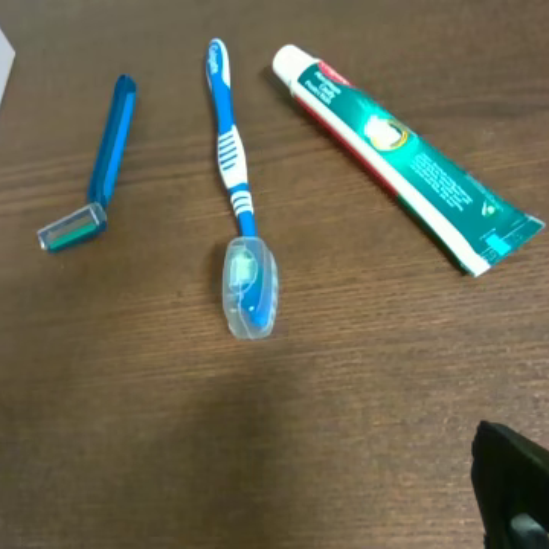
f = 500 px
Laterally, the toothpaste tube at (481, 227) lies away from the gripper tips by 10.4cm to the right.
To be in line with the white cap, the fingertips should slide 3.9cm to the right.
On the wrist cam picture, the toothpaste tube is away from where the fingers aim, vertically, by 0.8cm up.
Only counting the approach direction, the white cap is forward of the fingertip plane by 19.3cm.
Moving straight along its axis, the tool tip reaches the level of the toothpaste tube after 11.0cm.
